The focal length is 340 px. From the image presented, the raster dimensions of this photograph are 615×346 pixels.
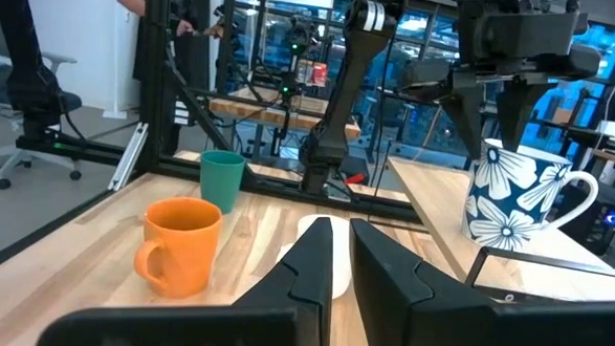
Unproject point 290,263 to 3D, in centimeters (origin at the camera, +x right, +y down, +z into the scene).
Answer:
(-0.4, 1.9, 7.3)

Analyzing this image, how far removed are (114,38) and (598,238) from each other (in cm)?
494.2

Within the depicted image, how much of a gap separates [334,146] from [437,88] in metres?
0.361

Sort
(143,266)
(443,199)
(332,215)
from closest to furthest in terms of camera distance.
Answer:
(143,266)
(443,199)
(332,215)

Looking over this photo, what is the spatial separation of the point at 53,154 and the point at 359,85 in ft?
2.198

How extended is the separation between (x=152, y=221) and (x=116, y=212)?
21.5 centimetres

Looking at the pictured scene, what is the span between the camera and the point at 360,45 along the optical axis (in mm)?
572

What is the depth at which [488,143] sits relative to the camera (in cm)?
34.6

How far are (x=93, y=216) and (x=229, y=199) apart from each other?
21.3 centimetres

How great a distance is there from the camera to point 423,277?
0.068m

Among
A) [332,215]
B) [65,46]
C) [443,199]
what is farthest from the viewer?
[65,46]

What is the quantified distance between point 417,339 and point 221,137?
0.690m

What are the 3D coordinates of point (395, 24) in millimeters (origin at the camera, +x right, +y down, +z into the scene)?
(146, -245, 556)

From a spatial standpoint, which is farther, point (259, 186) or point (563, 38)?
point (259, 186)

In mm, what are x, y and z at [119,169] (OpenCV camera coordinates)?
(-362, -7, 664)

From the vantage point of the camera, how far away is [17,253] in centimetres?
43.0

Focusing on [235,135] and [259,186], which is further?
[235,135]

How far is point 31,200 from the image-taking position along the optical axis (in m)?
2.109

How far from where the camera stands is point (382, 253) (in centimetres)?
8.0

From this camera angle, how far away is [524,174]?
1.033ft

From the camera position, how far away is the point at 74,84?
3522 millimetres

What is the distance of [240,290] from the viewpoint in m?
0.441
